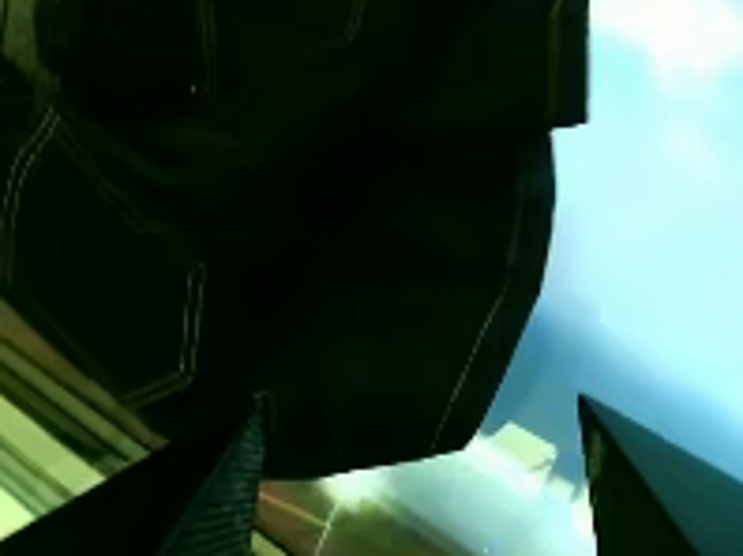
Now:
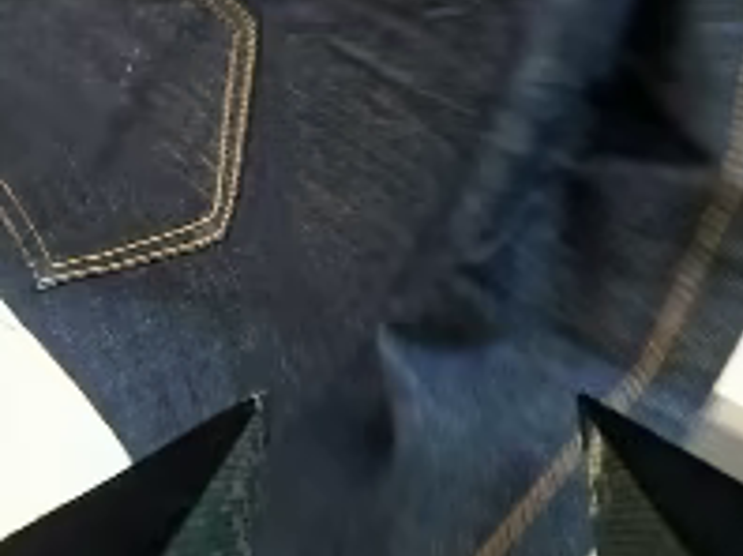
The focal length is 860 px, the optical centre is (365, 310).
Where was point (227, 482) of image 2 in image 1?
on the gripper
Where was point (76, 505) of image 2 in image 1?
on the gripper
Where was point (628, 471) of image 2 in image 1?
on the gripper
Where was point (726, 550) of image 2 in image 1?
on the gripper
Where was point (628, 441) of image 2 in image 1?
on the gripper
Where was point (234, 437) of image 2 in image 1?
on the gripper
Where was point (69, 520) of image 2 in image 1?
on the gripper
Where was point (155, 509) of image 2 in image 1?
on the gripper
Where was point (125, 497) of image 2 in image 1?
on the gripper
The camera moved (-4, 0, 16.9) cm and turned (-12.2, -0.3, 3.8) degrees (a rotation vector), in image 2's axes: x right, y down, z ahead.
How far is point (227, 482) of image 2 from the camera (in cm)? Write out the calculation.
In image 1: it moves with the camera, so can't triangulate
Estimated depth: about 14.8 cm
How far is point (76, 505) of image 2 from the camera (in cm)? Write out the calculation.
In image 1: it moves with the camera, so can't triangulate
Estimated depth: about 12.1 cm
